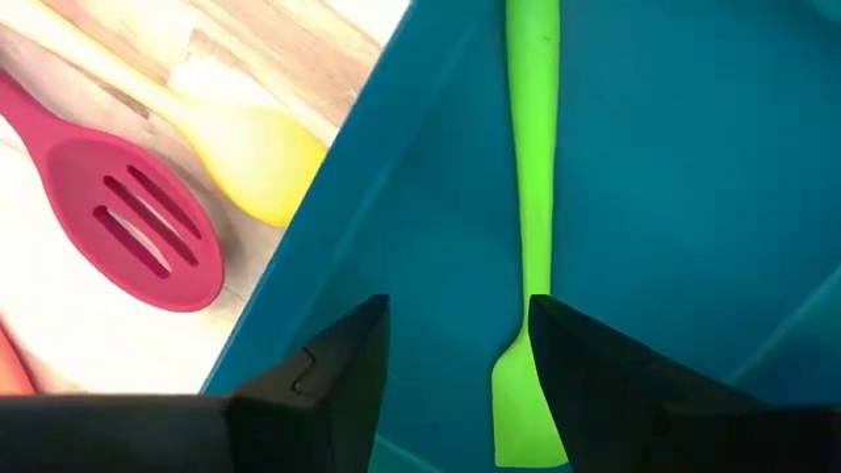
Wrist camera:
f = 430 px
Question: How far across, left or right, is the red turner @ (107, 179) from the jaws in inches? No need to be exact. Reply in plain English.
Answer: Best guess: 5 inches to the left.

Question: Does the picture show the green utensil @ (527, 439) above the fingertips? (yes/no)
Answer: No.

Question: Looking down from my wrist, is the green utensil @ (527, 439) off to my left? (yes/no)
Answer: no

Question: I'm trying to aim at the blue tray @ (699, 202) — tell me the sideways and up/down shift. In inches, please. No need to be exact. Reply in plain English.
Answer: That's 4 inches to the right and 1 inch up.

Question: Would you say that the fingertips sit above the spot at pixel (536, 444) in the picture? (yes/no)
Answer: Yes.

